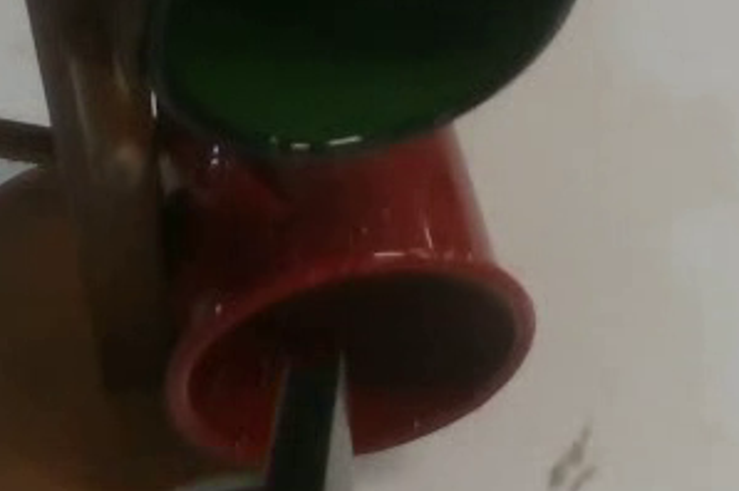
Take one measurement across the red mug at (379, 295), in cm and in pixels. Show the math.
True span ≈ 9.1 cm
Edge pixels: (171, 297), (523, 294)
Span in the image = √((523 − 171)² + (297 − 294)²) = 352 px
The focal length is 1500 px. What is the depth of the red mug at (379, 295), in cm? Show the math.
Distance = focal length × true span / span in the image = 1500 × 9.1 / 352 = 38.8 cm
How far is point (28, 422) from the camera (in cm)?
44.3
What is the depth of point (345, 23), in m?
0.324
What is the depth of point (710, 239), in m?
0.515
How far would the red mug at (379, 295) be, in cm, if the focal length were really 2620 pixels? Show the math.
Distance = focal length × true span / span in the image = 2620 × 9.1 / 352 = 67.7 cm
